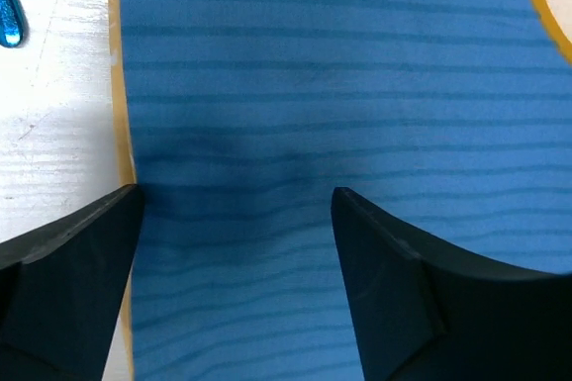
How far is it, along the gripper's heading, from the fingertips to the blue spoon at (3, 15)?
0.029 m
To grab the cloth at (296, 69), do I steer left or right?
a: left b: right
b: right
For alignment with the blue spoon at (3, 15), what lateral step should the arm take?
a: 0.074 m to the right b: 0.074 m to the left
b: 0.074 m to the left
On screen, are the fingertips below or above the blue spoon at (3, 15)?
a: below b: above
a: below
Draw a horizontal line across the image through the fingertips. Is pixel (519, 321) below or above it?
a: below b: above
a: below
